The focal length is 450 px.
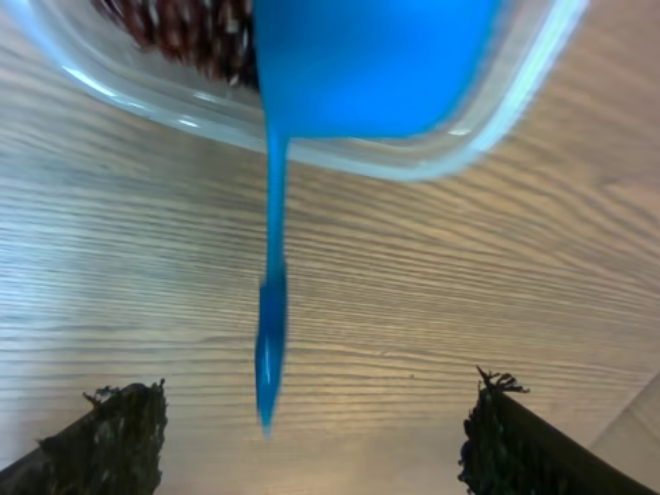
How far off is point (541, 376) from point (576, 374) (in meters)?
0.045

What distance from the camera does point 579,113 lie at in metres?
0.254

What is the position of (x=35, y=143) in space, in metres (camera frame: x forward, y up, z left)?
(0.182, 0.043, 0.123)

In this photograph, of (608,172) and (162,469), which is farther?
(162,469)

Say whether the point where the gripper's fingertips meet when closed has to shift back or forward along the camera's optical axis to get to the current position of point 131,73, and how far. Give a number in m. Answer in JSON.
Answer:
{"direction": "forward", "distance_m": 0.025}

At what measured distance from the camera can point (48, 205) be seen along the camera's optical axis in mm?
198

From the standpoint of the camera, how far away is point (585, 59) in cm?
23.5

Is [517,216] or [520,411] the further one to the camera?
[517,216]

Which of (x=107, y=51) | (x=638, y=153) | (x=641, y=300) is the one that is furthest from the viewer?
(x=641, y=300)

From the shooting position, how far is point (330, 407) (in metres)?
0.342

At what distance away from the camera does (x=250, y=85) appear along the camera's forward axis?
14.5 centimetres

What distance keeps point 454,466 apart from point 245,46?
0.457 meters

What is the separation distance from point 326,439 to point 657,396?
363mm

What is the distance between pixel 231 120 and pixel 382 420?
1.015ft

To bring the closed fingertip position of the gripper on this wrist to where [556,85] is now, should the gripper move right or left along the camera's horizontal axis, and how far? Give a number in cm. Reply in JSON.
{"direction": "right", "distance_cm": 12.3}

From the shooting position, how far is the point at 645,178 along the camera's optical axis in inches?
11.82

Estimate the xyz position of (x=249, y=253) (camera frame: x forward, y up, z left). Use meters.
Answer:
(0.243, -0.003, 0.044)

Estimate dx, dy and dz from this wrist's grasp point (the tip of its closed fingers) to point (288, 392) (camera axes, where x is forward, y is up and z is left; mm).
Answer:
(223, -69, 28)

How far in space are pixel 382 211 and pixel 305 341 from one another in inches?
4.06

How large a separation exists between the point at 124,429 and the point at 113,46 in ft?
0.345

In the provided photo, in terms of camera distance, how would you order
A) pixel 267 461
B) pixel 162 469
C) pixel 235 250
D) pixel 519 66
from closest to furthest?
pixel 519 66, pixel 235 250, pixel 162 469, pixel 267 461

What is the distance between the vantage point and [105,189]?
20.1cm

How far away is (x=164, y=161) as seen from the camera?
7.95 inches

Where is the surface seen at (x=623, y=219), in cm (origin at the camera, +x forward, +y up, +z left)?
(31.7, 2.0, -20.8)

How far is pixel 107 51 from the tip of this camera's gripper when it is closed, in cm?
10.9

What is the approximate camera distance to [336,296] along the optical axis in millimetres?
279
